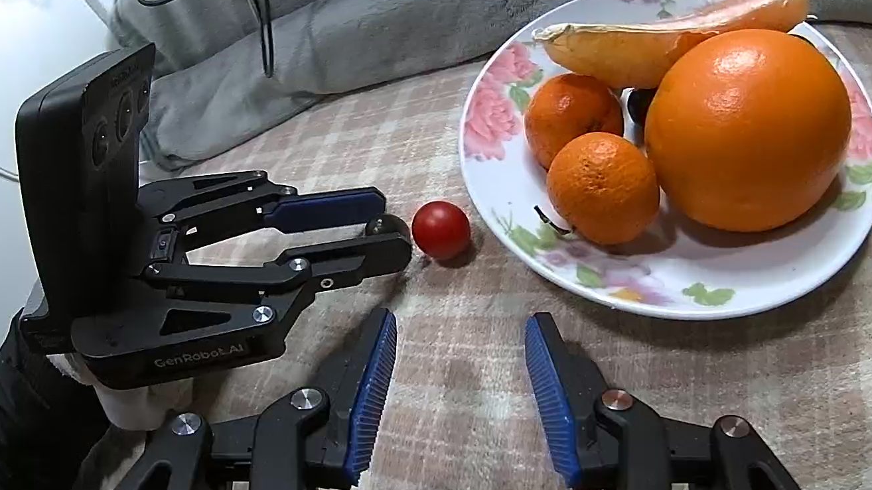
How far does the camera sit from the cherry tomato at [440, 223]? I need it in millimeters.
162 millimeters
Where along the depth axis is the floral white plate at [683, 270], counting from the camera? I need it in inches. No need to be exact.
4 inches
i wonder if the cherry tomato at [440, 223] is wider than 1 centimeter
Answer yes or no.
Yes
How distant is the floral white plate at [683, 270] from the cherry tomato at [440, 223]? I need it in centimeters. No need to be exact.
9 centimeters
